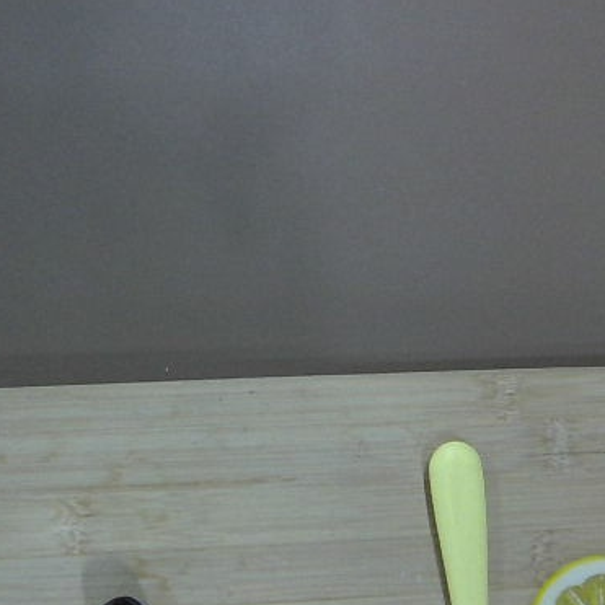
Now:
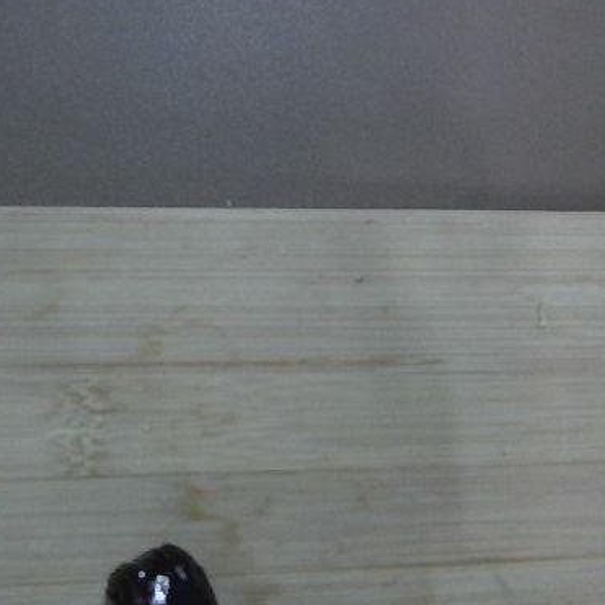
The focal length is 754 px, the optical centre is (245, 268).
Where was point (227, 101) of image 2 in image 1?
[165, 300]
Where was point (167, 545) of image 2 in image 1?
[123, 597]
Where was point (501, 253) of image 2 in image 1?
[336, 408]
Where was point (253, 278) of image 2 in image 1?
[177, 430]
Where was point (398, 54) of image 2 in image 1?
[281, 260]
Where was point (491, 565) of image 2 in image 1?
[322, 601]
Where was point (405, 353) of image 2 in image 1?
[272, 474]
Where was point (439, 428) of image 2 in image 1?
[292, 520]
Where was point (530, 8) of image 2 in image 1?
[375, 222]
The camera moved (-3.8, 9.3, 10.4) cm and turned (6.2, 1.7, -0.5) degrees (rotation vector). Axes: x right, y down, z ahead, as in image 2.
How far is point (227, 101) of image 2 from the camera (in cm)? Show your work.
Same point in image 1: (165, 300)
Lens distortion: small
Corrected for the turn = (165, 300) rotated by (-6.2, -1.7, 0.5) degrees = (141, 382)
Disparity in y = 382 - 101 = 281 px
Pixels from centre = 382 - 268 = 114 px
Depth = (focal length * move down - pixels from centre * move ahead) / disparity = (754 * 9.3 - 114 * 10.4) / 281 = (7012.2 - 1185.6) / 281 = 5826.6 / 281 = 20.7 cm
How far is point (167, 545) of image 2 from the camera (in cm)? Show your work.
Same point in image 1: (123, 597)
Lens distortion: small
Corrected for the turn = (123, 597) rotated by (-6.2, -1.7, 0.5) degrees = (89, 700)
Disparity in y = 700 - 545 = 155 px
Pixels from centre = 700 - 268 = 432 px
Depth = (focal length * move down - pixels from centre * move ahead) / disparity = (754 * 9.3 - 432 * 10.4) / 155 = (7012.2 - 4492.8) / 155 = 2519.4 / 155 = 16.3 cm
